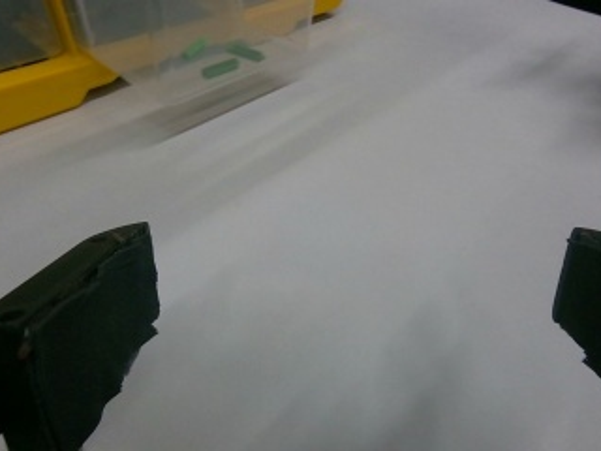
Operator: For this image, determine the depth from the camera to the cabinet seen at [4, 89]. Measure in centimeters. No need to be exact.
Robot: 22 centimeters
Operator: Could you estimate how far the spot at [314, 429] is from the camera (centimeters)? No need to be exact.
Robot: 13 centimeters
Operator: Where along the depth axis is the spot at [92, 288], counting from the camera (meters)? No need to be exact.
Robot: 0.07 meters
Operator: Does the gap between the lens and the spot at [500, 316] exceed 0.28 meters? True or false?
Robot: False
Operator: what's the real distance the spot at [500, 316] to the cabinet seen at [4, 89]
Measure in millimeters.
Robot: 266 millimeters
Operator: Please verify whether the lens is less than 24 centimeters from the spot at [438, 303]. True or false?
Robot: True
